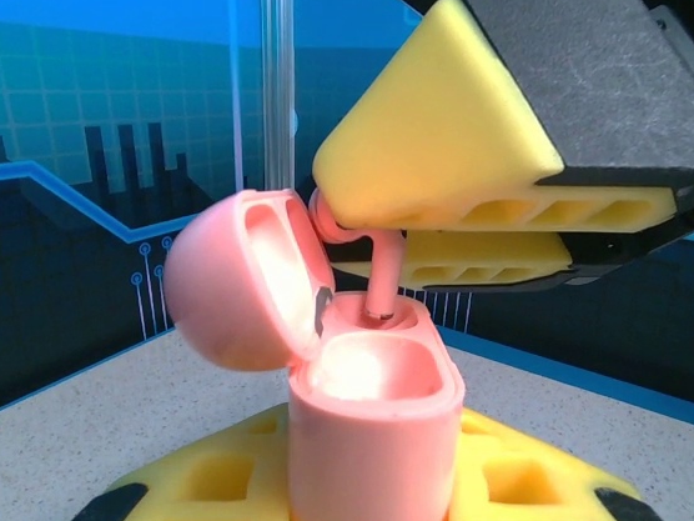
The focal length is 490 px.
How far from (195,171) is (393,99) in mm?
705

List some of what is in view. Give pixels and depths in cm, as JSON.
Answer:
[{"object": "salmon earbud", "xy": [385, 279], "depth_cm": 8.9}, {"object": "salmon charging case", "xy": [370, 417], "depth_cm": 4.8}]

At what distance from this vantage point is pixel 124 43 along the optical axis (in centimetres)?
60.3

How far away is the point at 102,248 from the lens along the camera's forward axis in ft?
2.10

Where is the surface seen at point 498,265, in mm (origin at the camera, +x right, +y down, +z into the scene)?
(36, 1, 113)

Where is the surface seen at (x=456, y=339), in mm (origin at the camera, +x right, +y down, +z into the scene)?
(166, 119, 735)

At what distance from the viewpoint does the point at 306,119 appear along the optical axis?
0.81 meters

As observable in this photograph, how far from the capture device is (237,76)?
2.487ft

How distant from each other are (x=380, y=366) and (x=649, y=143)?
52 mm

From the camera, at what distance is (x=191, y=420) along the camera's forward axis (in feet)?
1.77

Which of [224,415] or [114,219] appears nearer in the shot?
[224,415]

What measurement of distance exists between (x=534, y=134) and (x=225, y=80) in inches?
29.49

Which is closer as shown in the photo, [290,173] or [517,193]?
[517,193]

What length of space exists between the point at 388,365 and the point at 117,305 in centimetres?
68.6

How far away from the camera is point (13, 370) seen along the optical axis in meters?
0.58

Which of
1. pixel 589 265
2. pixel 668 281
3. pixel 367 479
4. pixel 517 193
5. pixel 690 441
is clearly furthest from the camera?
pixel 668 281

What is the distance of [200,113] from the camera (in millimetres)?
717

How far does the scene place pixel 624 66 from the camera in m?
0.07
